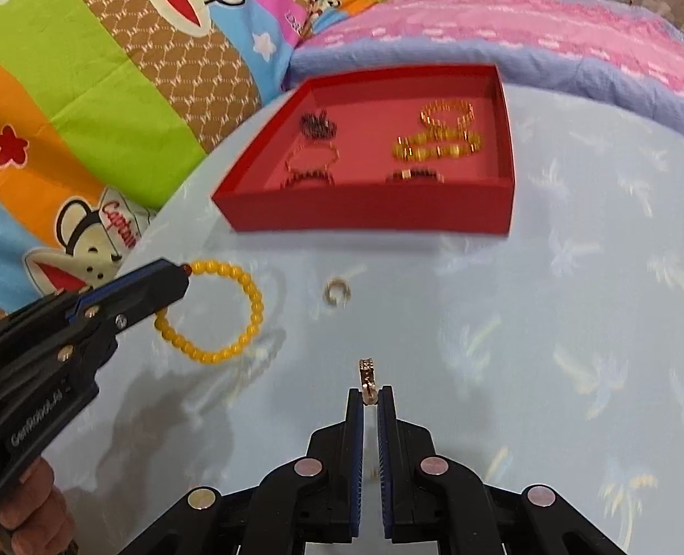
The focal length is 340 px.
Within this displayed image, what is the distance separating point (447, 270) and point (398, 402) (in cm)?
9.5

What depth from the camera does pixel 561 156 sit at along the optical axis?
0.862 ft

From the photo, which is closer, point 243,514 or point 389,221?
point 243,514

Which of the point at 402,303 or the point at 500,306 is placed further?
the point at 402,303

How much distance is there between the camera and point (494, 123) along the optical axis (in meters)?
0.315

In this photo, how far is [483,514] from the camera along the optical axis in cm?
5.4

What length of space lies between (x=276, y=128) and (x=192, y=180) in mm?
146

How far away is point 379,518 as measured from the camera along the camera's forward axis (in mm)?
149

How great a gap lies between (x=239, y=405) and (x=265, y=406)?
0.021 meters

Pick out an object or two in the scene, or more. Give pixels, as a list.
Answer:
- yellow bead bracelet (226,312)
- small gold ring (368,381)

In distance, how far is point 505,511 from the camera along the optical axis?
60 millimetres

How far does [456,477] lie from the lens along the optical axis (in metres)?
0.067

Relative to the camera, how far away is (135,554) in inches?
1.67

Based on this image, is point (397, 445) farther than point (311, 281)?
No

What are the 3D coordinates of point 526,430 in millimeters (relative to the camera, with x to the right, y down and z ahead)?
(100, 81, 153)

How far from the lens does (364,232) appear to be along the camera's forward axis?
10.58 inches

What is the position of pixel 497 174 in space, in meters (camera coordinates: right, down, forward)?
(0.131, -0.092, 0.266)

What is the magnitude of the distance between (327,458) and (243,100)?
1.760 ft
